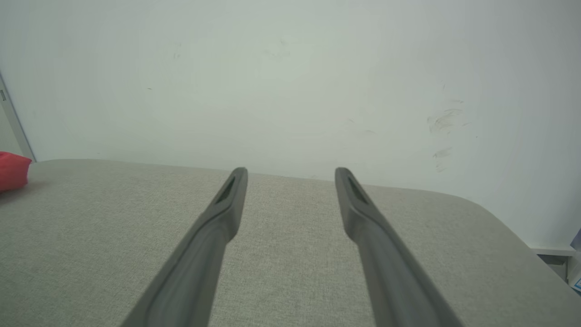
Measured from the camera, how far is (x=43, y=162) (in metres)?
0.556

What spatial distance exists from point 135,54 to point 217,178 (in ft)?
1.566

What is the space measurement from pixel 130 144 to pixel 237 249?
68.0 cm

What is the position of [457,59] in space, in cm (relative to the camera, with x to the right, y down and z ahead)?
(40.5, -24.6, 52.0)

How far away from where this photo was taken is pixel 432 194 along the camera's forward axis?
46.7 cm

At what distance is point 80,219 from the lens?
1.055 ft

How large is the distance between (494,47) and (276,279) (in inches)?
27.16

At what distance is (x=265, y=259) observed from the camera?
10.71 inches

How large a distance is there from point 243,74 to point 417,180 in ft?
1.911

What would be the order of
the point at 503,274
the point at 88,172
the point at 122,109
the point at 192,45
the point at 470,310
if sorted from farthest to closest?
1. the point at 122,109
2. the point at 192,45
3. the point at 88,172
4. the point at 503,274
5. the point at 470,310

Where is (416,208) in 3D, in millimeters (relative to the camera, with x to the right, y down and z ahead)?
(228, 86, 396)

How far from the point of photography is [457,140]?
1.934ft

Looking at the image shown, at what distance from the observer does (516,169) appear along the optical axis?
0.596 m

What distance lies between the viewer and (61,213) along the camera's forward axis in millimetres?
335

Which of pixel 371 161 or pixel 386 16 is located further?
pixel 371 161

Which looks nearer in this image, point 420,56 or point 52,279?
point 52,279

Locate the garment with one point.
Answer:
(11, 171)

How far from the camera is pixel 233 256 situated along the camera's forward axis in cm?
27.2
